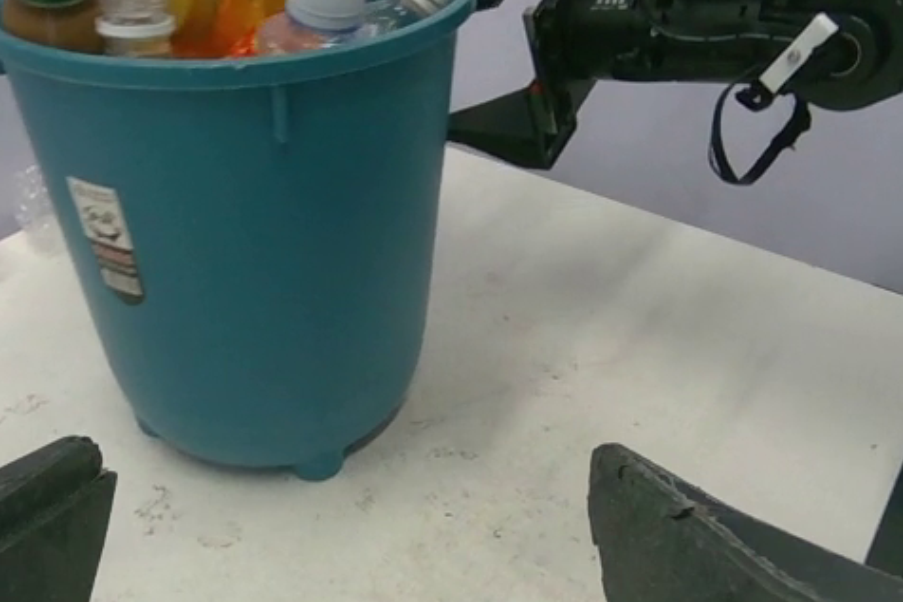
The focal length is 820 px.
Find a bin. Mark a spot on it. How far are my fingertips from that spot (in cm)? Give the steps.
Where the fingertips would meet: at (342, 457), depth ≈ 14.9 cm
Bin: at (234, 240), depth ≈ 37.5 cm
Forward = object depth - fingertip depth = 37.5 - 14.9 = 22.6 cm
Right of the fingertips ≈ -5.7 cm
Down from the fingertips ≈ -7.3 cm
Total distance = √(forward² + right² + down²) = √(22.6² + (-5.7)² + (-7.3)²) = 24.4 cm
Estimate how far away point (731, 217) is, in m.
0.78
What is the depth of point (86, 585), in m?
0.14
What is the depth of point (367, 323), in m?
0.44
